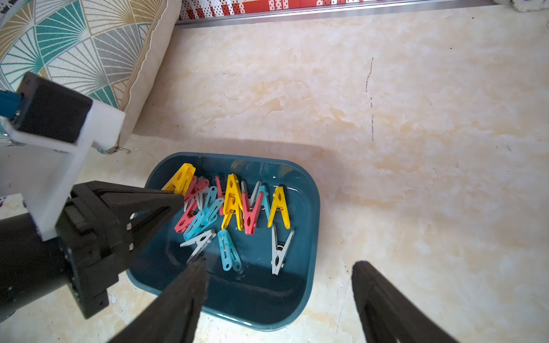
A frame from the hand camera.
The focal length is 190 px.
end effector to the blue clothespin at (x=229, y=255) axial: 4.7 in
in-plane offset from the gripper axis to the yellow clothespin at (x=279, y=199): Right by 0.2 in and down by 2.8 in
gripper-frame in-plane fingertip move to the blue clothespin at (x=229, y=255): Left by 2.5 in and down by 4.9 in
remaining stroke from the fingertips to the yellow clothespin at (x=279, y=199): 6.5 in
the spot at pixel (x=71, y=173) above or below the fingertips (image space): Above
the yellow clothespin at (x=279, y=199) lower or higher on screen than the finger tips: Higher
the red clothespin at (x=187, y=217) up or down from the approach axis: Down
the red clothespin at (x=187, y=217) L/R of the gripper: Left
